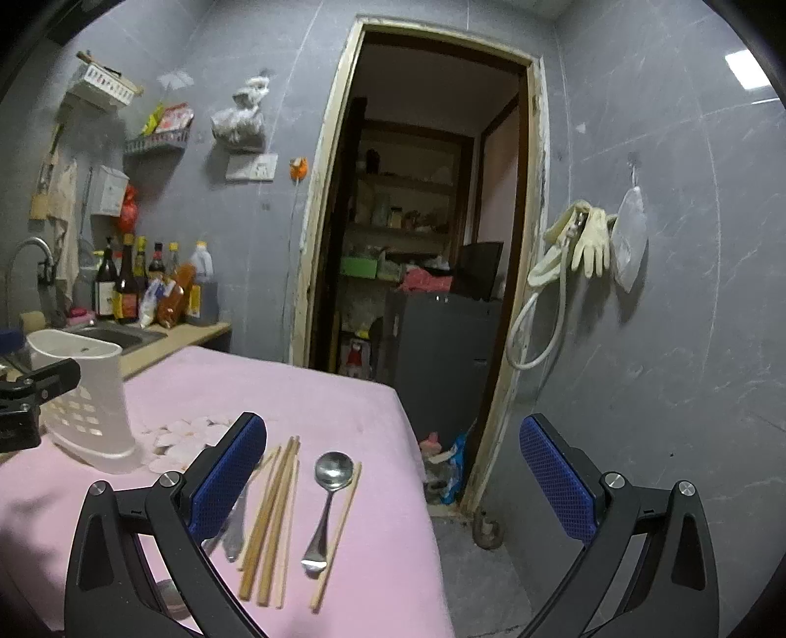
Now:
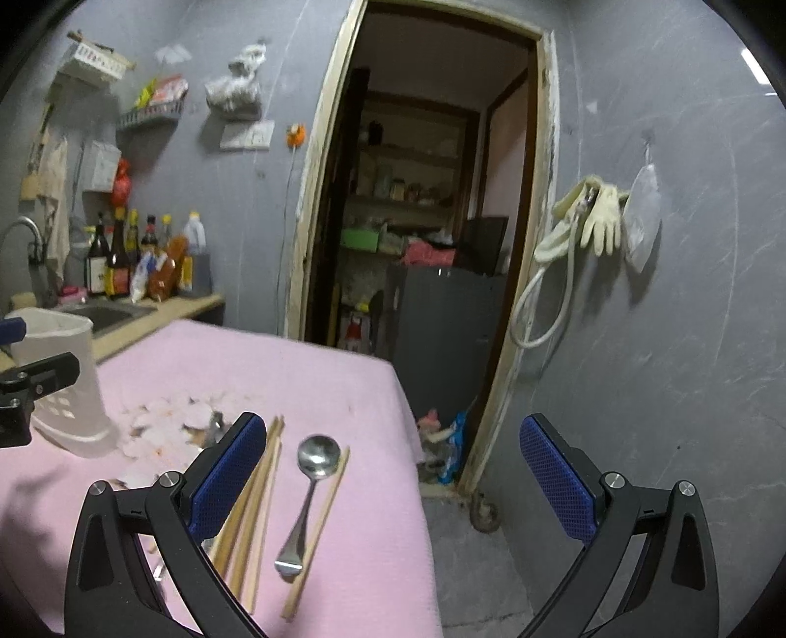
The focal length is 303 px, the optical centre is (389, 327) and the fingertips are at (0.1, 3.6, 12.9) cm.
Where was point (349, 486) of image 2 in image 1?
[362, 495]
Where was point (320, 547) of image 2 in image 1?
[340, 548]
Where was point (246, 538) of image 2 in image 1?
[273, 541]
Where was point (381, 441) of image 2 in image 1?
[389, 455]
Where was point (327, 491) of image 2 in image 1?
[344, 500]
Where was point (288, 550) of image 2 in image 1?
[311, 551]
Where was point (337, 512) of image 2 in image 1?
[353, 517]
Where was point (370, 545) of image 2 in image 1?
[384, 545]
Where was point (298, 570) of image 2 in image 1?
[322, 567]
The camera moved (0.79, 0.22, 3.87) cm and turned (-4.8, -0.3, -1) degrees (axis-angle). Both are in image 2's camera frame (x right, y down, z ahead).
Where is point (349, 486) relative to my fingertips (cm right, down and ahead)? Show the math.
Same point in image 1: (362, 495)
Lens distortion: too large to triangulate
Estimated depth ≈ 24.4 cm
Right of the camera ≈ -3.7 cm
Down from the camera ≈ 14.3 cm
Offset = (right, down, depth) − fingertips = (-3.7, 14.3, 24.4) − (0.1, 3.6, 12.9) = (-3.8, 10.7, 11.5) cm
Is that point where the fingertips would close? no
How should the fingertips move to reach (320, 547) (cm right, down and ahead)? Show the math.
Same point in image 1: (340, 548)
Lens distortion: noticeable, but triangulation still works here
With the camera's turn undone = (340, 548) rotated by (4.8, 0.3, 1) degrees = (341, 510)
Disparity in y = 510 − 547 = -37 px
Pixels from centre = 510 − 327 = 183 px
Depth = (focal length × move down − pixels from centre × move ahead) ÷ disparity = (303 × 0.22 − 183 × 3.87) ÷ (-37) = (66.66 − 708.21) ÷ (-37) = -641.55 ÷ (-37) = 17.3 cm
Right of the camera ≈ -5.1 cm
Down from the camera ≈ 16.0 cm
Offset = (right, down, depth) − fingertips = (-5.1, 16.0, 17.3) − (0.1, 3.6, 12.9) = (-5.2, 12.4, 4.4) cm
Is that point where the fingertips would close? no
